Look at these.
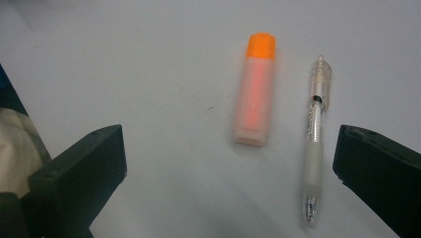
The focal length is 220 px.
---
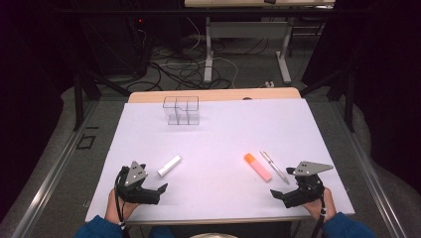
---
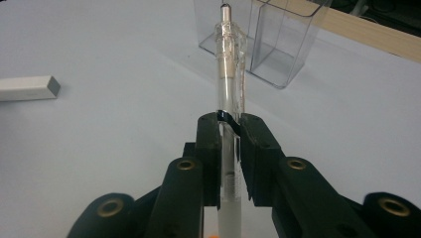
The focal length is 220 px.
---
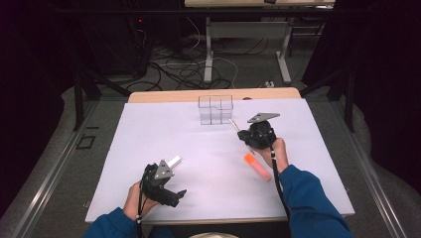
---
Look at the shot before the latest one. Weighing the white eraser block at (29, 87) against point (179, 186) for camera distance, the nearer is point (179, 186).
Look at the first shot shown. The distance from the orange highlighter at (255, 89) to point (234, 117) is 0.03 meters.
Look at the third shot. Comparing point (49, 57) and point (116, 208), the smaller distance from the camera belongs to point (116, 208).
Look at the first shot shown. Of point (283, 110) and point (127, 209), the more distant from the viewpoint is point (283, 110).
